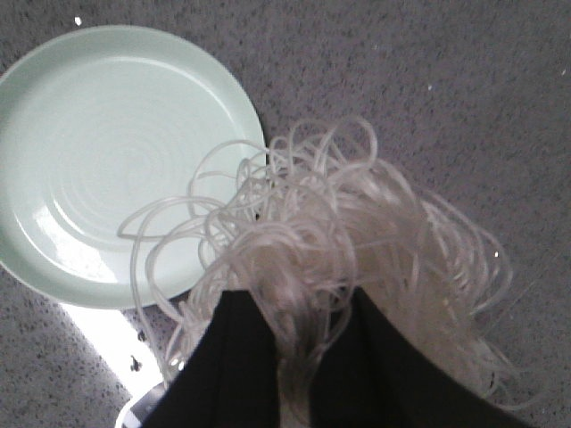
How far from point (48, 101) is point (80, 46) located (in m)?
0.04

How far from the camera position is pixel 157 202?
30.0 centimetres

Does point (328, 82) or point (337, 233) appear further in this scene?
point (328, 82)

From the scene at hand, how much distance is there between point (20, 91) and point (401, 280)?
0.926ft

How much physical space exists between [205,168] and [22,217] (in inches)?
4.74

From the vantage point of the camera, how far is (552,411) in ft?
1.01

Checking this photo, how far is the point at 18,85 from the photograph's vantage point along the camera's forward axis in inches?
11.50

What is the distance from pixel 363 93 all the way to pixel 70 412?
29.6 cm

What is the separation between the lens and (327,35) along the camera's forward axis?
350mm

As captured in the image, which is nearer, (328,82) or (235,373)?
(235,373)

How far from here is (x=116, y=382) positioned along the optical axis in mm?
273

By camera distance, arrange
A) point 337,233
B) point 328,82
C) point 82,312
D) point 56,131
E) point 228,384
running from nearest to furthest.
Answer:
point 228,384, point 337,233, point 82,312, point 56,131, point 328,82

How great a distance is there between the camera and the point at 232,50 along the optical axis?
33.4 cm

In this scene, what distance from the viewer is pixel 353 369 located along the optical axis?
0.09 metres

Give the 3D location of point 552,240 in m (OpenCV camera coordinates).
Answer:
(0.207, 0.028, 0.339)

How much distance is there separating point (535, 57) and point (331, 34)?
17.7cm

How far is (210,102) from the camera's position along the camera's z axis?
0.32 meters

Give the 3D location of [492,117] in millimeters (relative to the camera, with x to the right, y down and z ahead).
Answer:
(168, -69, 356)

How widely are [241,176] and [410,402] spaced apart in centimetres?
24.9

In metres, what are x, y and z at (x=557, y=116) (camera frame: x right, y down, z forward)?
(0.226, -0.072, 0.365)

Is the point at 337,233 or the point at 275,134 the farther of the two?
the point at 275,134

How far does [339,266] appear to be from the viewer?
12.2 centimetres

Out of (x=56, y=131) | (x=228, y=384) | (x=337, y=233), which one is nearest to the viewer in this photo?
(x=228, y=384)
